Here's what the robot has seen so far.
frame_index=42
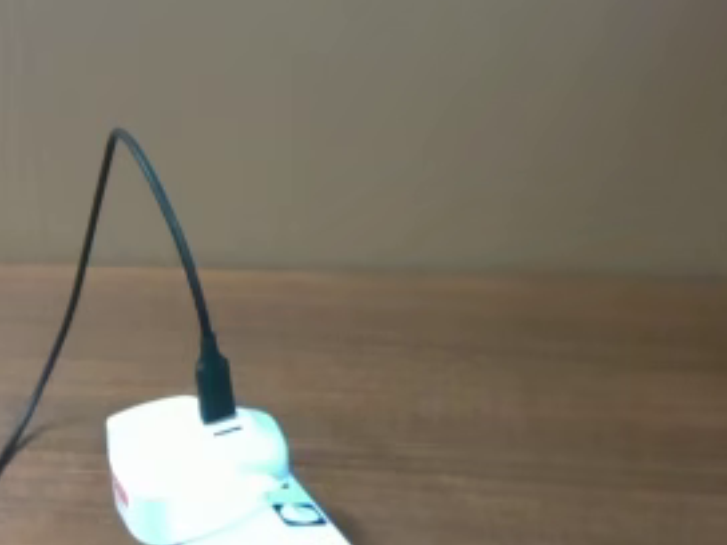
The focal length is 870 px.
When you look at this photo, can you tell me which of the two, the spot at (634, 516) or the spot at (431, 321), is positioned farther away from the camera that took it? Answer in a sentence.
Of the spot at (634, 516) and the spot at (431, 321), the one farther from the camera is the spot at (431, 321).
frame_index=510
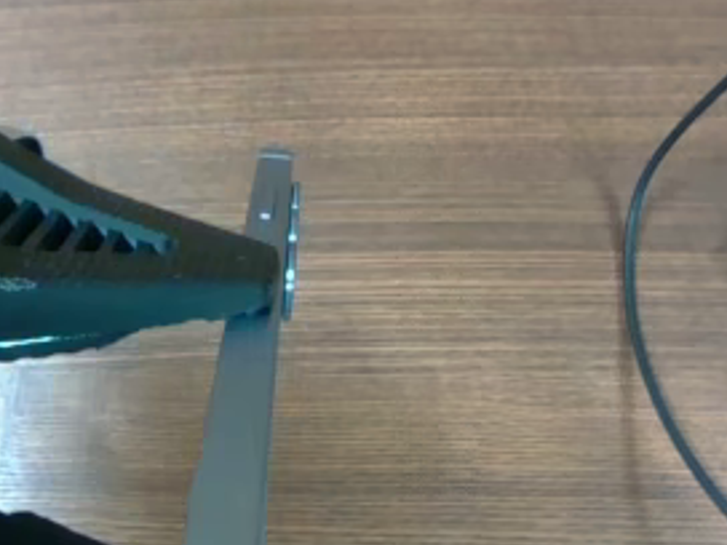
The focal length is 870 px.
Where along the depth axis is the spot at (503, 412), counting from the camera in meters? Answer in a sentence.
The z-distance from the camera to the spot at (503, 412) is 0.342 meters.
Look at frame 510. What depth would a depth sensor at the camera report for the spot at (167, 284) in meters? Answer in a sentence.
The depth of the spot at (167, 284) is 0.117 meters.
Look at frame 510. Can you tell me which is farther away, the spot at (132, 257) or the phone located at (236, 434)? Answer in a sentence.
From the camera's viewpoint, the farther of the spot at (132, 257) and the phone located at (236, 434) is the spot at (132, 257).
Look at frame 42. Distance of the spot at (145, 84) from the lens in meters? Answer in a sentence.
The picture puts the spot at (145, 84) at a depth of 0.588 meters.
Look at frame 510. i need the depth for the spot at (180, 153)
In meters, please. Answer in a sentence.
Measured from the camera, the spot at (180, 153) is 0.389 meters away.
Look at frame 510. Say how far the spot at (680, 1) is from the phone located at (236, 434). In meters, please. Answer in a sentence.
The segment joining the spot at (680, 1) and the phone located at (236, 434) has a length of 0.387 meters.
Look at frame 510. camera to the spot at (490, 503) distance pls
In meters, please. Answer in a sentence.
Seen from the camera, the spot at (490, 503) lies at a depth of 0.328 meters.
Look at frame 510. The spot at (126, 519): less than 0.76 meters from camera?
yes
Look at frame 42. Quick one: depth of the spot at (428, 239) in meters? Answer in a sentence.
From the lens, the spot at (428, 239) is about 0.640 meters away.
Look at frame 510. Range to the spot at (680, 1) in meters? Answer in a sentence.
The distance from the camera to the spot at (680, 1) is 0.420 meters.
